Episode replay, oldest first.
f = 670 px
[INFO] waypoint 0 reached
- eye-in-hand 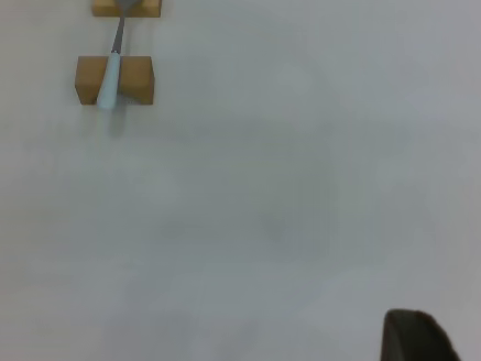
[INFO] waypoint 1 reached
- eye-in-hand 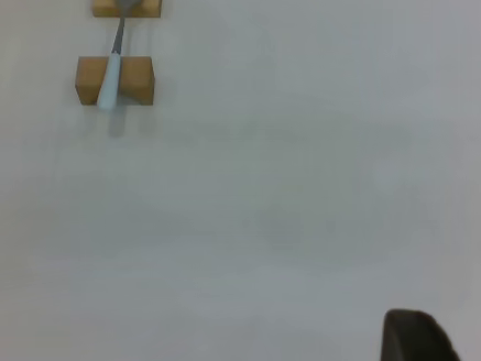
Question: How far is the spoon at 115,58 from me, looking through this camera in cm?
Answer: 54.5

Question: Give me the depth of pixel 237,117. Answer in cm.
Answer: 56.0

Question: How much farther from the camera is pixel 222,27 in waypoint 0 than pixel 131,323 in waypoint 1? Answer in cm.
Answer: 13.2

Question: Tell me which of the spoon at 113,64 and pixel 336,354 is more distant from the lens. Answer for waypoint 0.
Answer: spoon at 113,64

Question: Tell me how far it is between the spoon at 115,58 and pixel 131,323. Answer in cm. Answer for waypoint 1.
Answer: 21.6

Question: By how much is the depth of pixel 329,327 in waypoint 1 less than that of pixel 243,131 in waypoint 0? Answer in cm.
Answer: 7.6

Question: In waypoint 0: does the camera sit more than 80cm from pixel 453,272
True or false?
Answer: False

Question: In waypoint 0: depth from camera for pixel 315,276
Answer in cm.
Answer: 49.4

